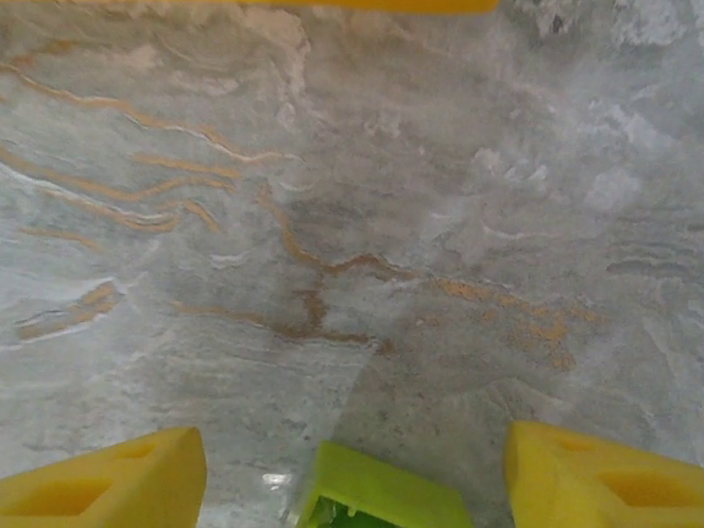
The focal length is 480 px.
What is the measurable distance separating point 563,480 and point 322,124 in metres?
0.077

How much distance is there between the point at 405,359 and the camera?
0.103 metres

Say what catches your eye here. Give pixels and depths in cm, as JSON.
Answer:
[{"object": "lime green brick", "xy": [385, 516], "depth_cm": 8.1}]

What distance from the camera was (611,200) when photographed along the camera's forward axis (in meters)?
0.101

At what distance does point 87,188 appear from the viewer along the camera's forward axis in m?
0.100

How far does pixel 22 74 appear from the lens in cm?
9.8

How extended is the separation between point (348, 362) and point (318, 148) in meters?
0.046

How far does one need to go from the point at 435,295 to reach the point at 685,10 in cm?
7.8

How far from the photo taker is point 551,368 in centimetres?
10.3

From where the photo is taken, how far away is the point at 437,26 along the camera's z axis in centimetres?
9.8

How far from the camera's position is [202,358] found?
103 millimetres

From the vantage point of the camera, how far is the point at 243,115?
0.324 feet

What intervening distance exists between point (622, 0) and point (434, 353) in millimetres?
83

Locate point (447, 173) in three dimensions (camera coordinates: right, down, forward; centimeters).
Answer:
(2.0, -1.9, 10.0)

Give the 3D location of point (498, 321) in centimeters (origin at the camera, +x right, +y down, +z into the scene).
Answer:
(3.2, 1.2, 10.3)
